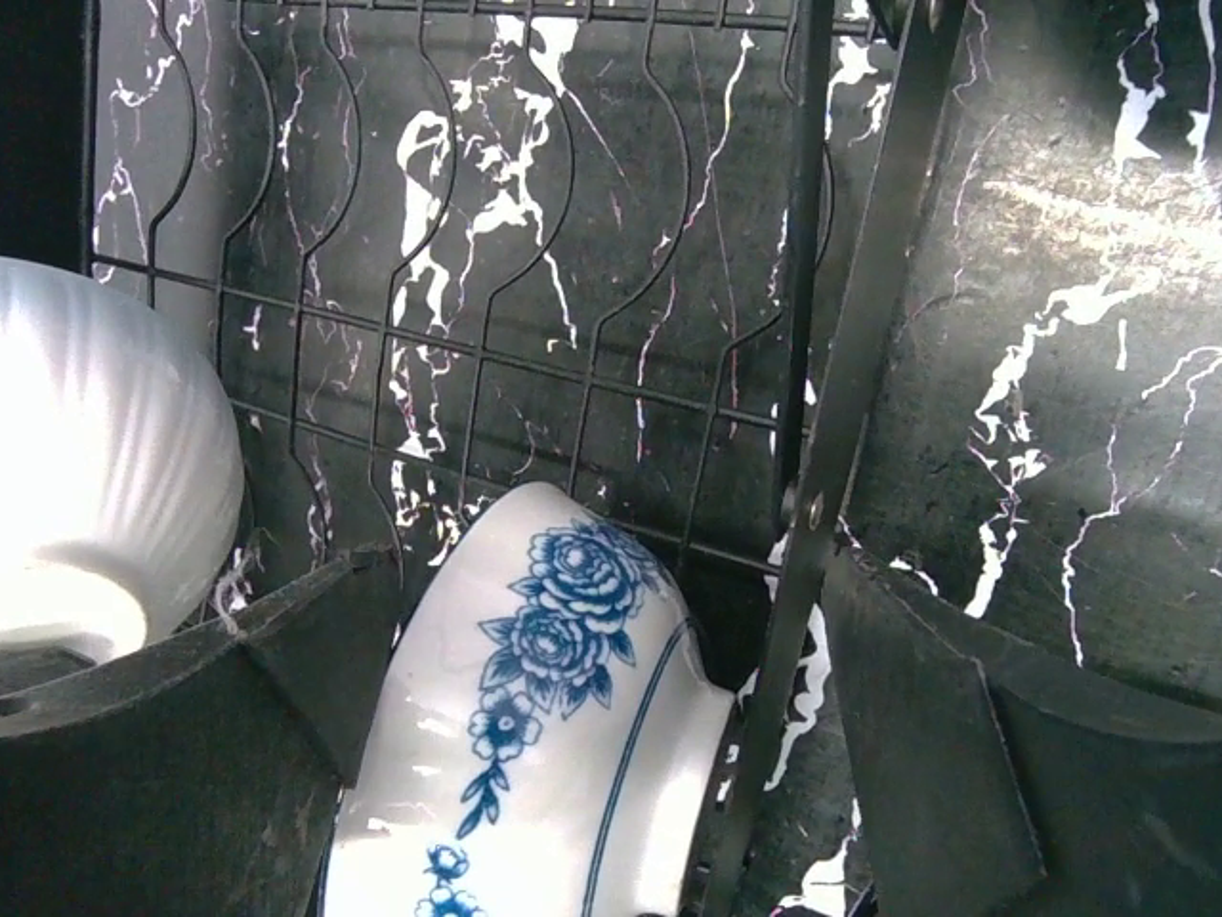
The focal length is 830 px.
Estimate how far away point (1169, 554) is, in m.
0.19
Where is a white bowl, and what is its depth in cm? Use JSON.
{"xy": [44, 467], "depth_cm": 16.5}
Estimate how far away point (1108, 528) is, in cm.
19.4
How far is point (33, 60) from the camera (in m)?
0.26
